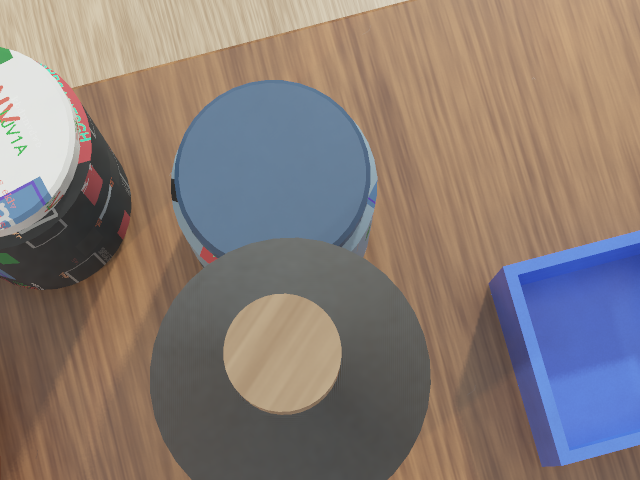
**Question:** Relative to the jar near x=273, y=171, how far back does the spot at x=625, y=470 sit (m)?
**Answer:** 0.091

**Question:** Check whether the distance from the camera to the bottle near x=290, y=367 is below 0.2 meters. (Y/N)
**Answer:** N

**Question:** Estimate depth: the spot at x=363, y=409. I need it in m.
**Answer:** 0.371

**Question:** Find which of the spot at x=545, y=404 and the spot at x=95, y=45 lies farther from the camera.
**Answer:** spot at x=95, y=45

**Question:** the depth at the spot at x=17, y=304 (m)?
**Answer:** 0.647

